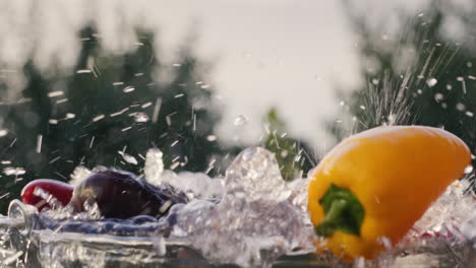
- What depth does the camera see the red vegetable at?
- Roughly 88.0 cm.
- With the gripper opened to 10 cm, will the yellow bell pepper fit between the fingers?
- yes
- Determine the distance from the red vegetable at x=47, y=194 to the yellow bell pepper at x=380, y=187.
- Best guess: 34.6 cm.
